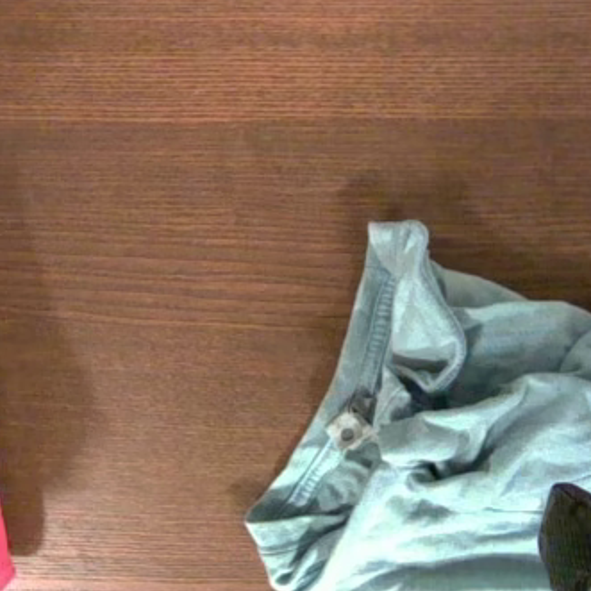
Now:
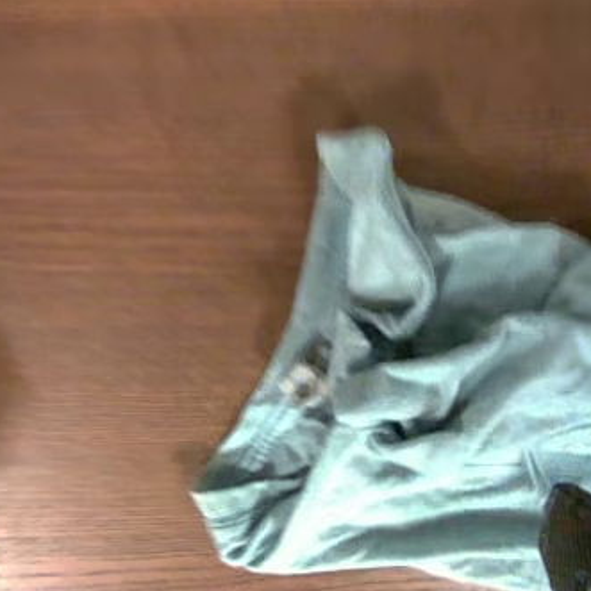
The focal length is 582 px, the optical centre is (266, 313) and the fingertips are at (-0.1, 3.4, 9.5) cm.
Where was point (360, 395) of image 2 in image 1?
[401, 438]
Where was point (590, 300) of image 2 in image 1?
out of view
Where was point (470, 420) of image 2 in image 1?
[496, 463]
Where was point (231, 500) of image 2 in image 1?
[280, 531]
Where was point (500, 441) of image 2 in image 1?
[523, 484]
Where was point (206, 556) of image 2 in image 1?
[250, 583]
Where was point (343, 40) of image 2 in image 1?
[386, 146]
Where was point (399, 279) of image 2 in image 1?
[435, 344]
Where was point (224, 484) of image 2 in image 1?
[273, 517]
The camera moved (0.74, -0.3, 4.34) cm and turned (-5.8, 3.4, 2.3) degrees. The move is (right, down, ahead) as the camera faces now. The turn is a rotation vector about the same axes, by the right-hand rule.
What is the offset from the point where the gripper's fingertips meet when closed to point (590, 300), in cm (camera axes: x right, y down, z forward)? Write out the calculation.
Match in image 1: out of view, so can't triangulate
Depth ≈ 22.6 cm
Right of the camera = (x - centre x) × depth / focal length = (590 - 266) × 22.6 / 582 = 12.6 cm
Down from the camera = (y - centre y) × depth / focal length = (300 - 313) × 22.6 / 582 = -0.5 cm
From the fingertips = (right, down, depth) - fingertips = (12.6, -0.5, 22.6) - (-0.1, 3.4, 9.5) = (12.7, -3.9, 13.1) cm
Would the fingertips close on that exact spot? no
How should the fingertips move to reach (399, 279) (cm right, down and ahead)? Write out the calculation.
Match in image 1: (435, 344)
Lens distortion: small
With the camera's turn undone = (435, 344) rotated by (5.8, -3.4, -2.3) degrees = (398, 279)
Disparity in x = 398 - 399 = -1 px, too small to triangulate
Depth ≈ 21.8 cm
Right of the camera = (x - centre x) × depth / focal length = (399 - 266) × 21.8 / 582 = 5.0 cm
Down from the camera = (y - centre y) × depth / focal length = (279 - 313) × 21.8 / 582 = -1.3 cm
From the fingertips = (right, down, depth) - fingertips = (5.0, -1.3, 21.8) - (-0.1, 3.4, 9.5) = (5.1, -4.7, 12.3) cm
Would the fingertips close on that exact spot? no
